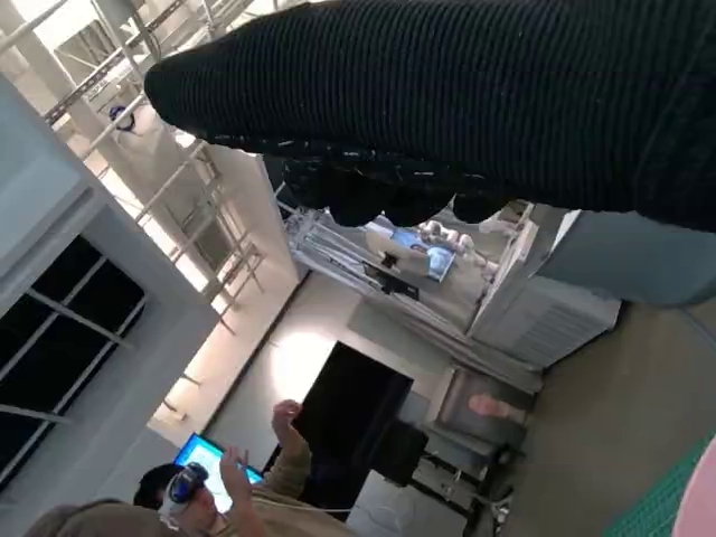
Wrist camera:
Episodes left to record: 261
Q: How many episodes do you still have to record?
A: 261 episodes
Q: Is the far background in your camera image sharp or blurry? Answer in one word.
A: Blurry
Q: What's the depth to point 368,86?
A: 68 millimeters
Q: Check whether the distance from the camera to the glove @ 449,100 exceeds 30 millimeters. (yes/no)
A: yes
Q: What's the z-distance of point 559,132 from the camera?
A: 61 millimeters
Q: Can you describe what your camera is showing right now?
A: A tilted view of an indoor workspace with a black ribbed fabric shape across the top, a person wearing a headset with raised hands at the bottom, and screens, white furniture and metal framing around the room.
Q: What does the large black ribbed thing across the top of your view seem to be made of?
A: Ribbed knit fabric
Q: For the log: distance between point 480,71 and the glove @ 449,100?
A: 6 millimeters
